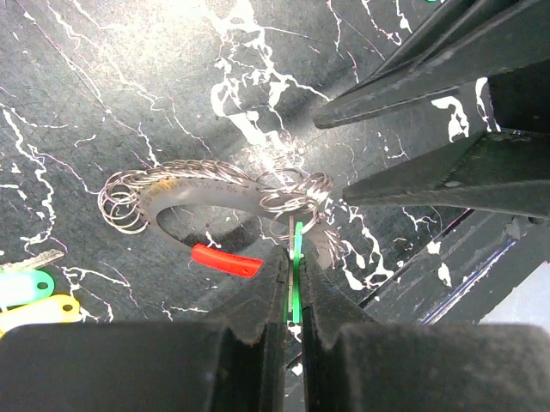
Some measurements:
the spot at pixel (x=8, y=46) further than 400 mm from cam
no
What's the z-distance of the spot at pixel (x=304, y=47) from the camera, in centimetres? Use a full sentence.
The z-distance from the camera to the spot at pixel (x=304, y=47) is 25.3 cm.
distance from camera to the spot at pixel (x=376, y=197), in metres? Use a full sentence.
From the viewpoint of this photo, the spot at pixel (x=376, y=197) is 0.145 m away.
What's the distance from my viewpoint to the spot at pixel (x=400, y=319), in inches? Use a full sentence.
From the lens, the spot at pixel (x=400, y=319) is about 13.6 in away.
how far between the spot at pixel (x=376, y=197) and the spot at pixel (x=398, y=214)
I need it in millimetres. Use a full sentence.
In the real scene, the spot at pixel (x=376, y=197) and the spot at pixel (x=398, y=214) are separated by 180 mm, point to point.
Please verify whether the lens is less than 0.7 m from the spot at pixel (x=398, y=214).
yes
